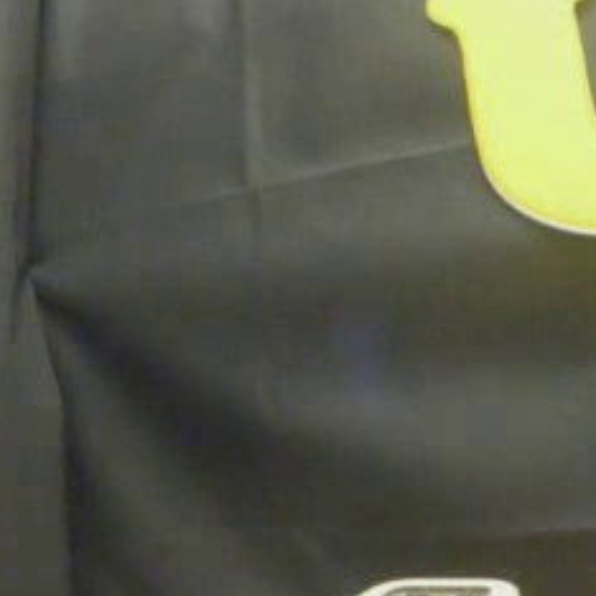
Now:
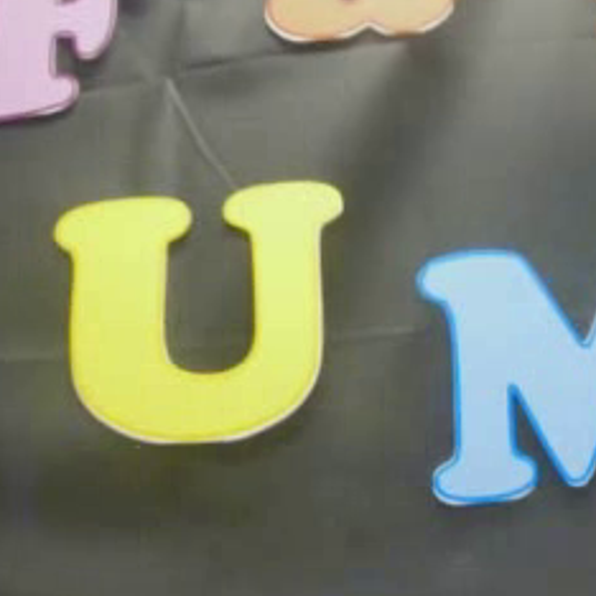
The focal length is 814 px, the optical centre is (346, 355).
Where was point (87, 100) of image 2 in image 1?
out of view
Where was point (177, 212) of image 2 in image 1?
out of view
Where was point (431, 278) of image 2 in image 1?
out of view
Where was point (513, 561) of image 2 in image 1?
out of view
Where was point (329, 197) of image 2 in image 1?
out of view
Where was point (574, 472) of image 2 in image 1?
out of view
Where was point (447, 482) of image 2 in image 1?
out of view
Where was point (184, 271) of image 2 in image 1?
out of view
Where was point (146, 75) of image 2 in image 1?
out of view
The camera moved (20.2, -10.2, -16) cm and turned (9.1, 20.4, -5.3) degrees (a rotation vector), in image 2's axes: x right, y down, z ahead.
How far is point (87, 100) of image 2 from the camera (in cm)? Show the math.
In image 1: out of view, so can't triangulate
Estimated depth ≈ 104.7 cm
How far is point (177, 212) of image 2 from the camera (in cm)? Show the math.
In image 1: out of view, so can't triangulate
Estimated depth ≈ 98.5 cm
